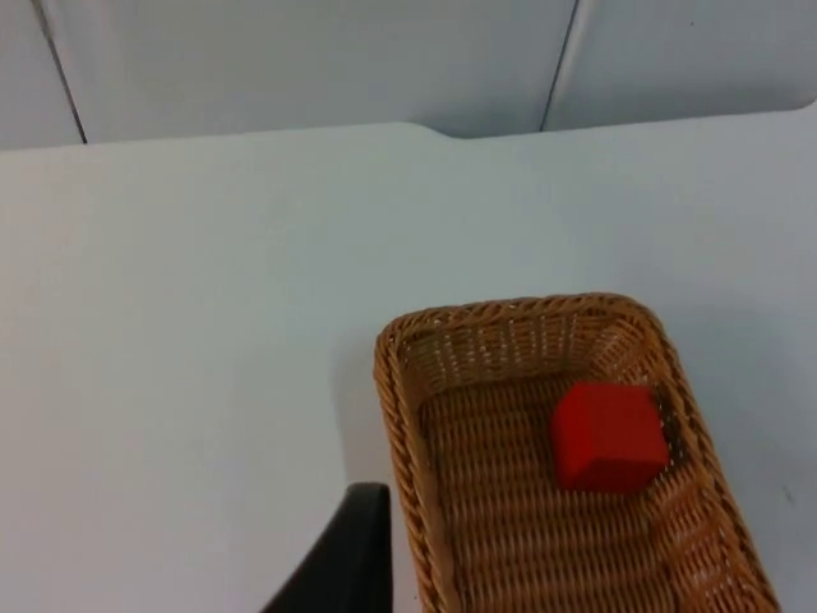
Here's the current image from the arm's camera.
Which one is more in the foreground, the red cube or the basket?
The red cube is closer.
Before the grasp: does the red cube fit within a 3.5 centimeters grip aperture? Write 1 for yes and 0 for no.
0
